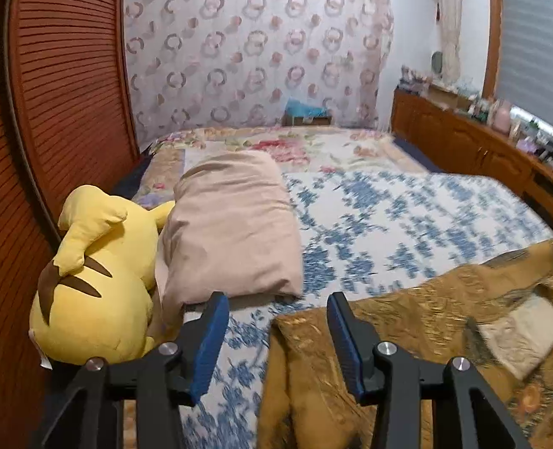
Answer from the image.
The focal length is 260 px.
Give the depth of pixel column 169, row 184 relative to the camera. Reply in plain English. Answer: Approximately 0.83 m.
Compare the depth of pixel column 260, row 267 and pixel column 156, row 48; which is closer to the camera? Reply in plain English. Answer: Going with pixel column 260, row 267.
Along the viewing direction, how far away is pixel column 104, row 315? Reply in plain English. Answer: Roughly 0.32 m from the viewpoint.
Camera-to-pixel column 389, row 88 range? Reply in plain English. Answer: Maybe 2.00 m.
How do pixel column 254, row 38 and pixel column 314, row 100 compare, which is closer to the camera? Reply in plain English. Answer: Should be pixel column 254, row 38.
